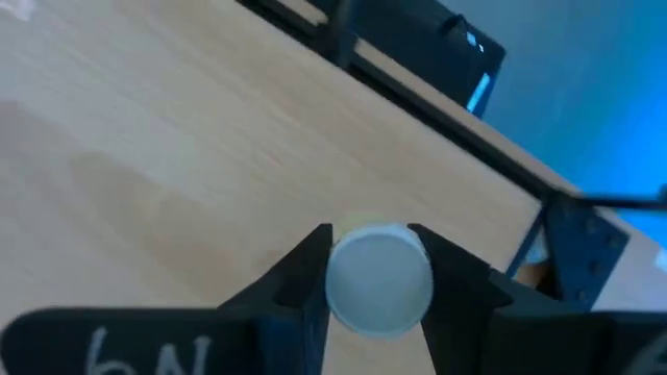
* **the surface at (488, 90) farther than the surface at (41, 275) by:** 49 centimetres.
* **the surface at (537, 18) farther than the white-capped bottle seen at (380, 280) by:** 110 centimetres.
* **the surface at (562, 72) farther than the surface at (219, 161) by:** 105 centimetres.
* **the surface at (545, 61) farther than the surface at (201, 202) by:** 104 centimetres.
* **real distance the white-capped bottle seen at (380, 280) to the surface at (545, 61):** 142 centimetres.
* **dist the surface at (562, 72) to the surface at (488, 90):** 81 centimetres.
